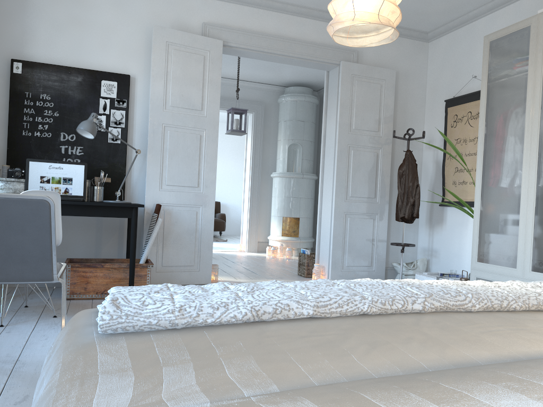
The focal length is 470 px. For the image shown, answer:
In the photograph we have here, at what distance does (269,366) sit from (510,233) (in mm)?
5475

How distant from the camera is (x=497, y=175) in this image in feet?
18.9

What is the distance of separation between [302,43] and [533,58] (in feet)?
7.48

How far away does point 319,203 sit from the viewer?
207 inches

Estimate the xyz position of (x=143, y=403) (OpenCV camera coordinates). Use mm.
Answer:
(-165, 246, 606)

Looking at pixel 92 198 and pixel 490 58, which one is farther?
pixel 490 58

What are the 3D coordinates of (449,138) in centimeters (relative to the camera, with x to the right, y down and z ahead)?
(187, -78, 493)

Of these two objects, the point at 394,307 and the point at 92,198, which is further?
the point at 92,198

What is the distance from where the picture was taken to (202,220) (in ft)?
14.6

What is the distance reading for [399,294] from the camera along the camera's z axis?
1.12m

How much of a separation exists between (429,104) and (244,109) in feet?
7.43

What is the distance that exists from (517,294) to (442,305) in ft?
0.92

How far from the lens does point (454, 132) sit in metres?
4.87

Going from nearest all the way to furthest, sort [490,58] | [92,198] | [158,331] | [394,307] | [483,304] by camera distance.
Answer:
[158,331] < [394,307] < [483,304] < [92,198] < [490,58]

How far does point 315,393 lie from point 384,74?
4.97 meters

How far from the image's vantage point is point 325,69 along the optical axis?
5.14 metres

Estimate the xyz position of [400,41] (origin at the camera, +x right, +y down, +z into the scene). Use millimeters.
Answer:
(1438, -1901, 5237)

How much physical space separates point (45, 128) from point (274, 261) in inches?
145

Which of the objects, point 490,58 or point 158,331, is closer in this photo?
point 158,331

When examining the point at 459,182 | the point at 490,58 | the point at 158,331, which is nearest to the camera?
the point at 158,331

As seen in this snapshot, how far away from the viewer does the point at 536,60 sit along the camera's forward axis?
3.14 meters

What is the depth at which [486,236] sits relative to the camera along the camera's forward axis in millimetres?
5838

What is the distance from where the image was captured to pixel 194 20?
4.45 metres
